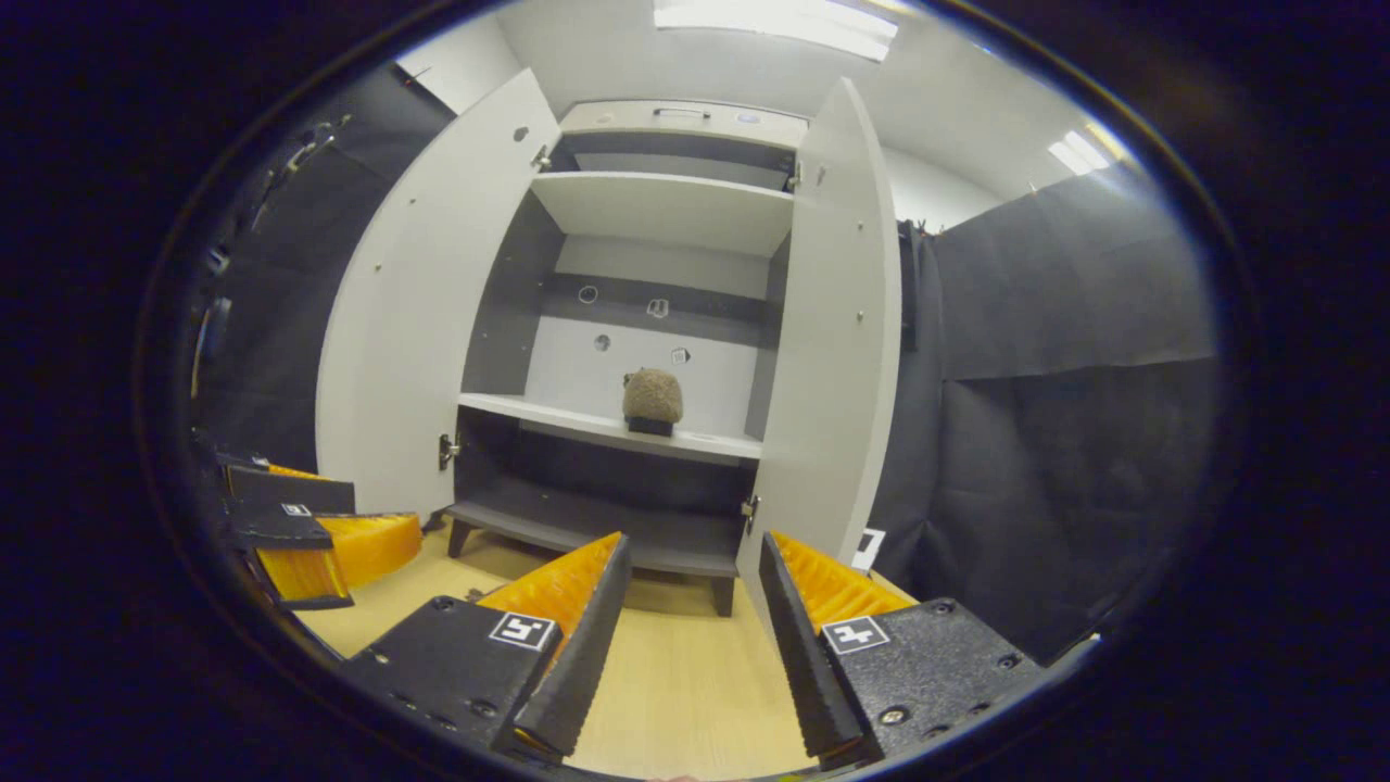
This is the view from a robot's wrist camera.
The small white card and the shelf shoe: which is further from the camera? The more distant is the small white card.
Could you tell me whether the shelf shoe would fit into a gap 1 inch wide? (yes/no) No.
